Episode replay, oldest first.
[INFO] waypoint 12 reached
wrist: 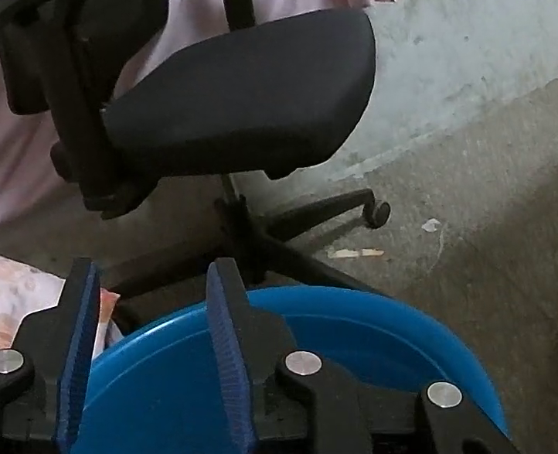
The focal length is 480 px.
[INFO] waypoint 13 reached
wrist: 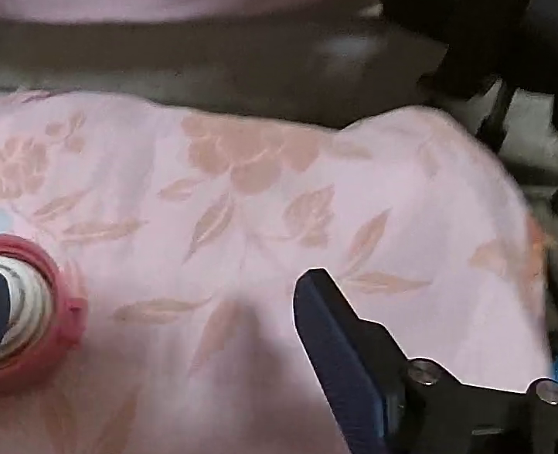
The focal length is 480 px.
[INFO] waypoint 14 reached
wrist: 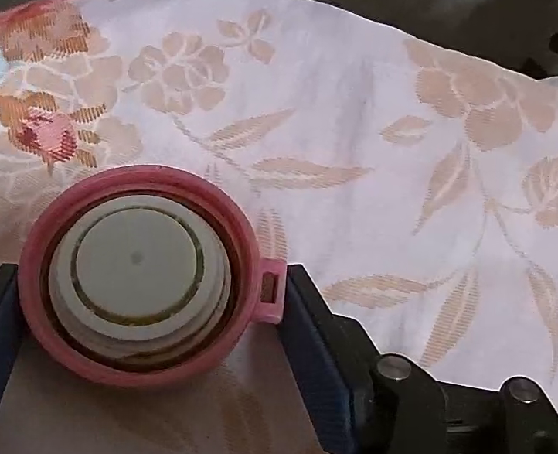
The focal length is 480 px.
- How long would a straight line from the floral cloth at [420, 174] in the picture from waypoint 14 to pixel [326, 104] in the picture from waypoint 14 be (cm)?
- 3.7 centimetres
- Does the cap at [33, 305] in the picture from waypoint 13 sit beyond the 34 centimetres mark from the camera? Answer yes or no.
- No
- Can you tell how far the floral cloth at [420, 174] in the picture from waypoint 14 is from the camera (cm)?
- 13.8 centimetres
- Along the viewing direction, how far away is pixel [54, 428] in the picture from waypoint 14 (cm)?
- 9.9 centimetres
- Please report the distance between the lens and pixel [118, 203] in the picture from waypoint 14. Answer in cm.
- 11.0 centimetres
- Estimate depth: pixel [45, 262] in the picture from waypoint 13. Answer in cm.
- 14.8 centimetres
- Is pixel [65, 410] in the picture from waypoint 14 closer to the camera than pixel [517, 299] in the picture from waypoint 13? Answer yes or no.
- Yes
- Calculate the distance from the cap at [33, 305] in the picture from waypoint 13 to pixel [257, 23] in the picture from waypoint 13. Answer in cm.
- 91.5 centimetres
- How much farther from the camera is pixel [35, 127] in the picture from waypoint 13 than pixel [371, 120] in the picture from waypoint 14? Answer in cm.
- 5.5 centimetres
